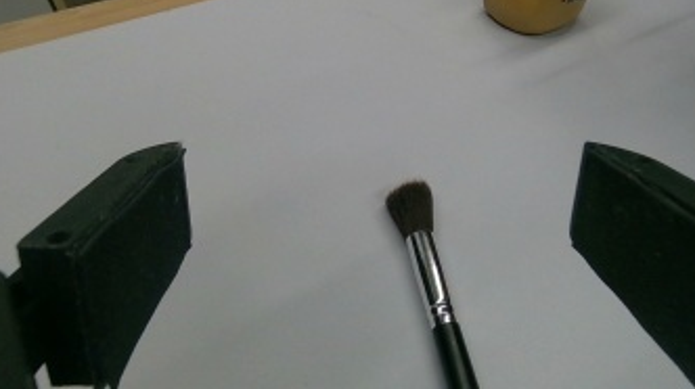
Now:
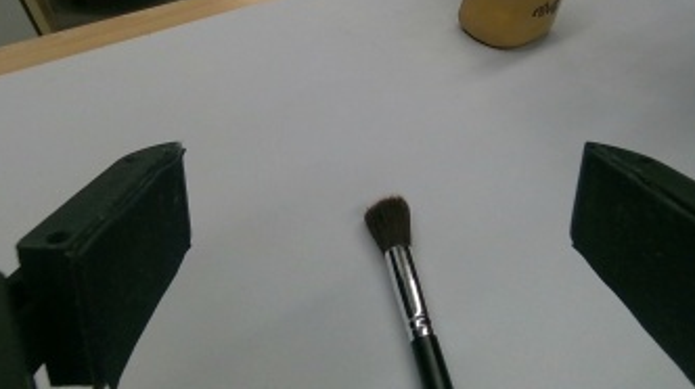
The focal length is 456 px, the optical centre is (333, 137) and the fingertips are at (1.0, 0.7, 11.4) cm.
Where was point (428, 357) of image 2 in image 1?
[450, 345]
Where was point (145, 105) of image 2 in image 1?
[160, 84]
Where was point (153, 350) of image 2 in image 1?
[159, 336]
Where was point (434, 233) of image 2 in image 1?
[457, 219]
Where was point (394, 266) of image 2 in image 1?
[416, 251]
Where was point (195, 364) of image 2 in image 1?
[205, 347]
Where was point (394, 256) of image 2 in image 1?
[416, 241]
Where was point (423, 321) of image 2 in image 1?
[446, 308]
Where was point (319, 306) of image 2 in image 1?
[337, 289]
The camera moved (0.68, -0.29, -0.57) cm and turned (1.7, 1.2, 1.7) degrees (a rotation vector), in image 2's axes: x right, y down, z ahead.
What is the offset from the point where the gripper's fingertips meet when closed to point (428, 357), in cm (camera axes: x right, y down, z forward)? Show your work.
Match in image 1: (450, 345)
Lens distortion: small
Without the rotation = (450, 345) rotated by (-1.7, -1.2, -1.7) degrees = (448, 357)
Parallax in x = 448 - 428 = 20 px
Pixels from centre = 448 - 333 = 115 px
Depth = (focal length * move right - pixels from centre * move ahead) / parallax = (456 * 0.68 - 115 * (-0.57)) / 20 = (310.08 - (-65.55)) / 20 = 375.63 / 20 = 18.8 cm
Right of the camera = (x - centre x) * depth / focal length = (428 - 333) * 18.8 / 456 = 3.9 cm
Down from the camera = (y - centre y) * depth / focal length = (357 - 137) * 18.8 / 456 = 9.1 cm
From the fingertips = (right, down, depth) - fingertips = (3.9, 9.1, 18.8) - (1.0, 0.7, 11.4) = (2.9, 8.4, 7.4) cm
Between the fingers? no
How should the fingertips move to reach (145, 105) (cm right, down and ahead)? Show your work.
Match in image 1: (160, 84)
Lens distortion: small
Without the rotation = (160, 84) rotated by (-1.7, -1.2, -1.7) degrees = (148, 103)
Parallax in x = 148 - 145 = 3 px, too small to triangulate
Depth: about 33.4 cm
Right of the camera = (x - centre x) * depth / focal length = (145 - 333) * 33.4 / 456 = -13.8 cm
Down from the camera = (y - centre y) * depth / focal length = (105 - 137) * 33.4 / 456 = -2.3 cm
From the fingertips = (right, down, depth) - fingertips = (-13.8, -2.3, 33.4) - (1.0, 0.7, 11.4) = (-14.8, -3.0, 22.0) cm
Between the fingers? no
